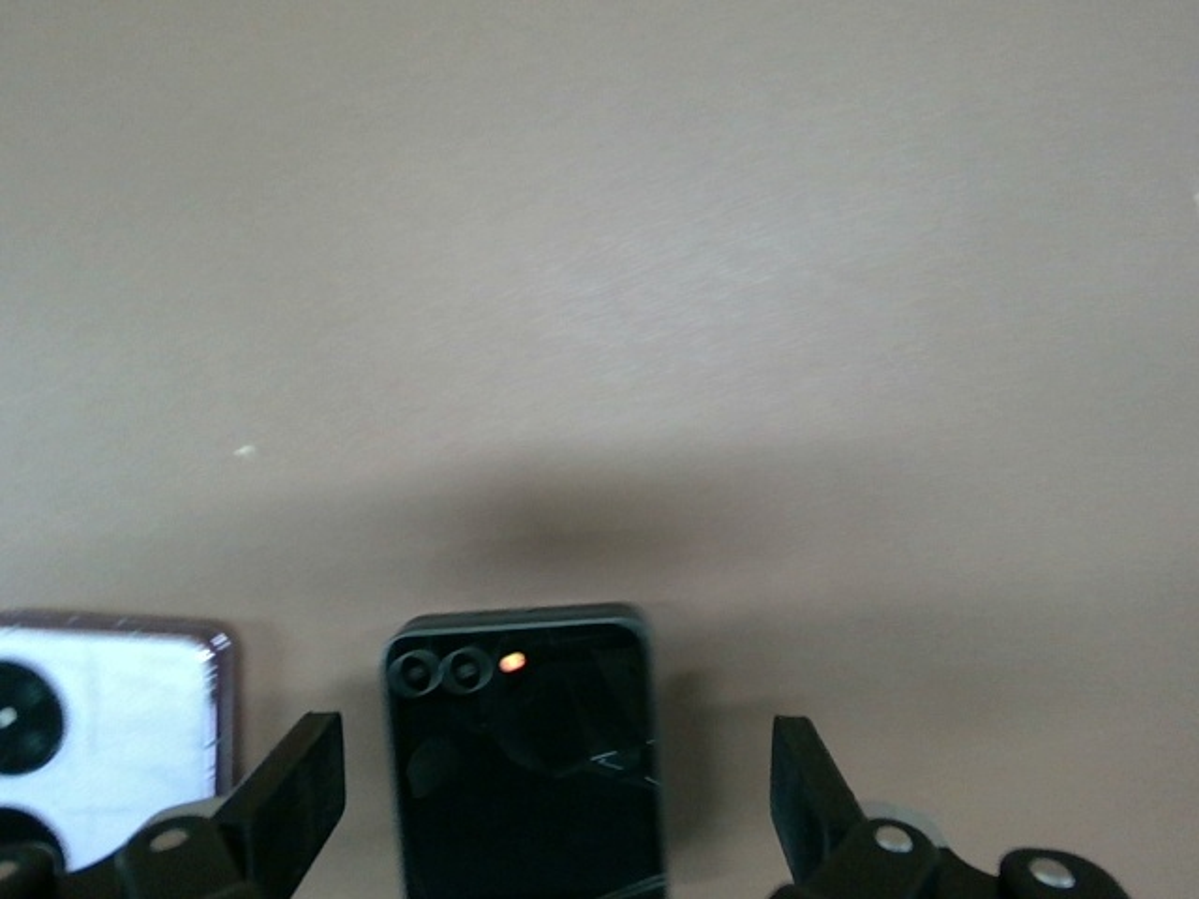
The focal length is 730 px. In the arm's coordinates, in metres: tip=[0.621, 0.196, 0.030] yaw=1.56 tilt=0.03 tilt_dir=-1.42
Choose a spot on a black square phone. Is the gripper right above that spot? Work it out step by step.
Black square phone: at (529, 750)
Going straight down, the gripper lands at: (568, 688)
Offset right in the image ≈ -0.010 m
Offset up in the image ≈ -0.016 m
Image right, in the arm's axes = (cos(yaw), sin(yaw)) = (cos(1.56), sin(1.56)) = (0.011, 1.000)
Image up, in the arm's axes = (-sin(yaw), cos(yaw)) = (-1.000, 0.011)
Move = offset right · image right + offset up · image up = -0.010 · (0.011, 1.000) + (-0.016) · (-1.000, 0.011) = (0.016, -0.010) m
Goal = tip + move = (0.621, 0.196) + (0.016, -0.010) = (0.637, 0.186) m
Length of the move = √(0.016² + (-0.010)²) = 0.019 m
Lined up (within 0.02 m)? 0.019 < 0.02, so yes
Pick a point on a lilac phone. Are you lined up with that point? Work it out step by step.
Lilac phone: at (102, 722)
Going straight down, the gripper lands at: (568, 688)
Offset right in the image ≈ -0.124 m
Offset up in the image ≈ -0.008 m
Image right, in the arm's axes = (cos(yaw), sin(yaw)) = (cos(1.56), sin(1.56)) = (0.011, 1.000)
Image up, in the arm's axes = (-sin(yaw), cos(yaw)) = (-1.000, 0.011)
Move = offset right · image right + offset up · image up = -0.124 · (0.011, 1.000) + (-0.008) · (-1.000, 0.011) = (0.007, -0.124) m
Goal = tip + move = (0.621, 0.196) + (0.007, -0.124) = (0.628, 0.072) m
Length of the move = √(0.007² + (-0.124)²) = 0.124 m
Lined up (within 0.02 m)? 0.124 ≥ 0.02, so no
